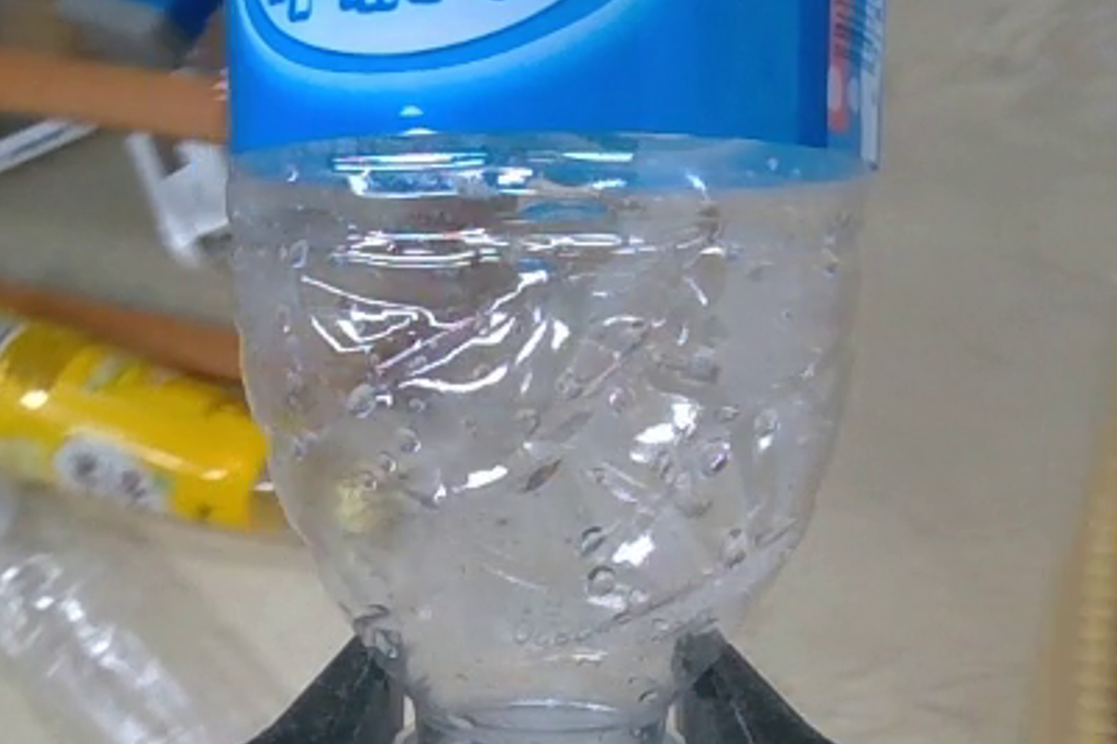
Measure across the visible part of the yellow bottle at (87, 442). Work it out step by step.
Actual size ≈ 6.2 cm
Edge pixels: (74, 492), (113, 350)
Size in the image = √((113 − 74)² + (492 − 350)²) = 147 px
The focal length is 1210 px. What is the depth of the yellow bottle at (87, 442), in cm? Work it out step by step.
Depth = focal length × actual size ÷ size in the image = 1210 × 6.2 ÷ 147 = 51.0 cm
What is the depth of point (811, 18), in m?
0.10
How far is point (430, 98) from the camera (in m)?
0.09
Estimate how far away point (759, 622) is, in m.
0.47
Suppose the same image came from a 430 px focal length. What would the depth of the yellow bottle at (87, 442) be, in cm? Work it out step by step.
Depth = focal length × actual size ÷ size in the image = 430 × 6.2 ÷ 147 = 18.1 cm
